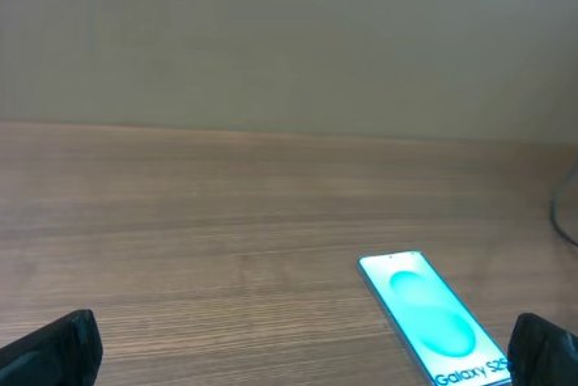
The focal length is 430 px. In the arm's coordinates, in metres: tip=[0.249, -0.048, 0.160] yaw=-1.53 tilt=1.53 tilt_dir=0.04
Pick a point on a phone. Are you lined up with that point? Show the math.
Phone: at (458, 353)
Going straight down, the gripper lands: below the image
Gap right in the image ≈ 0.138 m
Gap up in the image ≈ 0.147 m
Image right, in the arm's axes = (cos(yaw), sin(yaw)) = (cos(-1.53), sin(-1.53)) = (0.041, -0.999)
Image up, in the arm's axes = (-sin(yaw), cos(yaw)) = (0.999, 0.041)
Move = gap right · image right + gap up · image up = 0.138 · (0.041, -0.999) + 0.147 · (0.999, 0.041) = (0.153, -0.132) m
New position = tip + move = (0.249, -0.048) + (0.153, -0.132) = (0.402, -0.180) m
Distance to move = √(0.153² + (-0.132)²) = 0.202 m
Lined up (within 0.02 m)? 0.202 ≥ 0.02, so no
